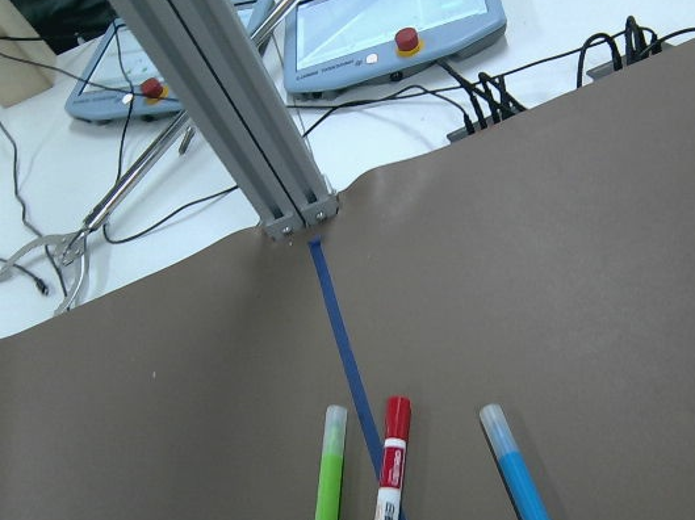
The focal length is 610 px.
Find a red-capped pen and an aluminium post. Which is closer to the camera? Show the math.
Red-capped pen: at (389, 514), depth ≈ 39.0 cm
Aluminium post: at (250, 120), depth ≈ 44.8 cm
Depths: 39.0 < 44.8
Closer to the camera: red-capped pen
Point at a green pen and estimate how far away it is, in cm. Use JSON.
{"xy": [323, 514], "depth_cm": 40.2}
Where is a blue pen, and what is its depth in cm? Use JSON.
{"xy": [530, 508], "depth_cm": 37.2}
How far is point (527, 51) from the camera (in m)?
0.761
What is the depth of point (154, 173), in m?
0.821
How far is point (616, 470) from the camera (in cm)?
38.3
